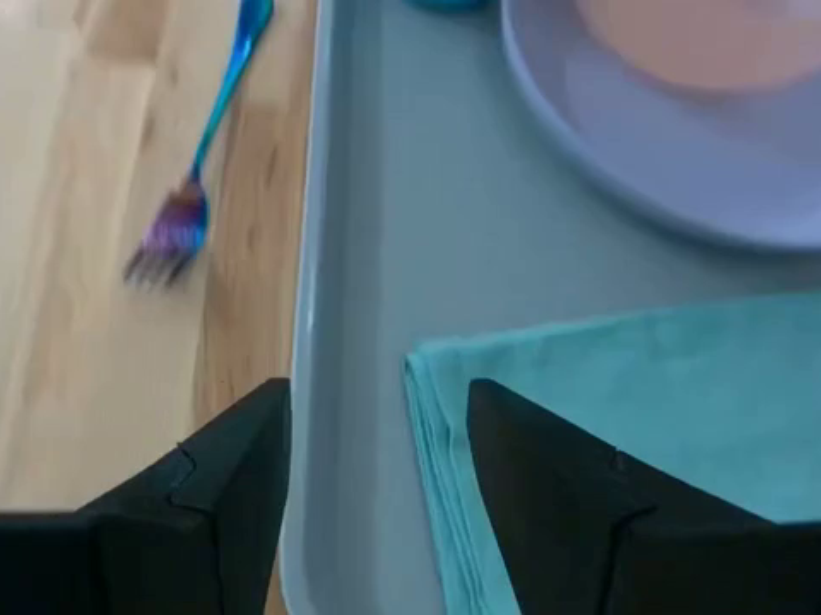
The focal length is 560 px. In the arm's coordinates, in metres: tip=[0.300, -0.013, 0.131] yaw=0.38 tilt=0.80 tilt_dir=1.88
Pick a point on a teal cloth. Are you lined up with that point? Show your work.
Teal cloth: pixel (727, 390)
Where the gripper would land if it went straight down: (342, 492)
Offset right in the picture ≈ 0.180 m
Offset up in the picture ≈ 0.047 m
Picture right, in the arm's axes = (cos(yaw), sin(yaw)) = (cos(0.38), sin(0.38)) = (0.929, 0.371)
Picture up, in the arm's axes = (-sin(yaw), cos(yaw)) = (-0.371, 0.929)
Move = offset right · picture right + offset up · picture up = 0.180 · (0.929, 0.371) + 0.047 · (-0.371, 0.929) = (0.150, 0.110) m
New position = tip + move = (0.300, -0.013) + (0.150, 0.110) = (0.450, 0.097) m
Length of the move = √(0.150² + 0.110²) = 0.186 m
Lined up (within 0.02 m)? 0.186 ≥ 0.02, so no
